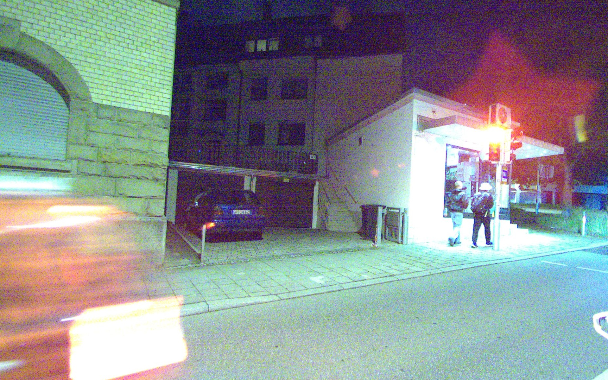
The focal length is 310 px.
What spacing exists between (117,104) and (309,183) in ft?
30.1

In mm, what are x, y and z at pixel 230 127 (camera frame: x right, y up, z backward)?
(-4640, 3805, -19029)

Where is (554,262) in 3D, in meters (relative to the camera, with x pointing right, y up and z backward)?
(5.67, -1.54, -7.12)

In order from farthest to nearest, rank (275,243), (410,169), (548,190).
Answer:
(548,190) → (410,169) → (275,243)

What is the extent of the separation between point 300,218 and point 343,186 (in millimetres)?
2388

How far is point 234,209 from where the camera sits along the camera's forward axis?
8.11m

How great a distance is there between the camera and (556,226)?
13732 mm

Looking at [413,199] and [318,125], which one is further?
[318,125]

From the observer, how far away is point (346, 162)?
1374 cm

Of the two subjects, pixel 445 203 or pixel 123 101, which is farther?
pixel 445 203

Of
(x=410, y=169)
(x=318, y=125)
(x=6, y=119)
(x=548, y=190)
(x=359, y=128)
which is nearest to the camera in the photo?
(x=6, y=119)

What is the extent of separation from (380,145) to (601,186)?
5384 cm

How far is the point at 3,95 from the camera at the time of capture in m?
4.70

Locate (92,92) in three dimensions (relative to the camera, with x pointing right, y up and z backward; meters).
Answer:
(-3.49, 1.57, -5.10)

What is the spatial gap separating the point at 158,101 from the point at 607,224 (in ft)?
53.2

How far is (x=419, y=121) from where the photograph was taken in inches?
353

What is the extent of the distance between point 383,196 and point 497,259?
382 centimetres

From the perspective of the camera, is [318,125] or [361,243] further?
[318,125]

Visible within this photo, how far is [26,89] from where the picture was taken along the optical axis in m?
4.82

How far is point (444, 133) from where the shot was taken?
9683 mm

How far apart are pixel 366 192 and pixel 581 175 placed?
41884 mm

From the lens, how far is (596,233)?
11593 mm

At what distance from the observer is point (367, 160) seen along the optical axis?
11.7 metres
